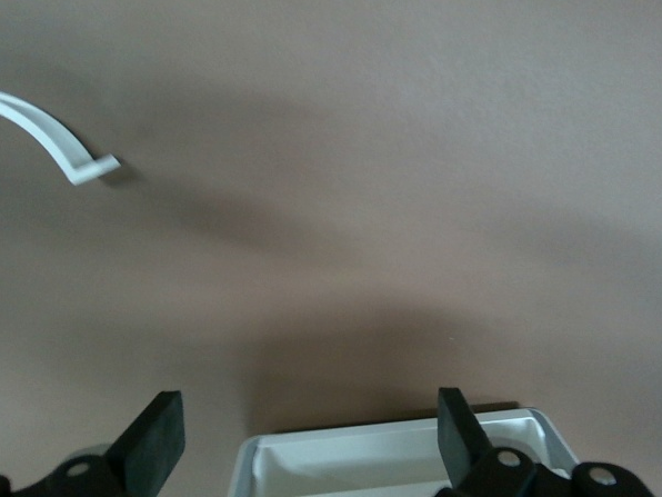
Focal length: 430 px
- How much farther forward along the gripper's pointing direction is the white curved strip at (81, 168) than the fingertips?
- 138 mm
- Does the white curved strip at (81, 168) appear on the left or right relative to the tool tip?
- Left
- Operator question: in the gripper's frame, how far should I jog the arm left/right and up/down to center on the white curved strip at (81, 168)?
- Left by 168 mm; up by 96 mm
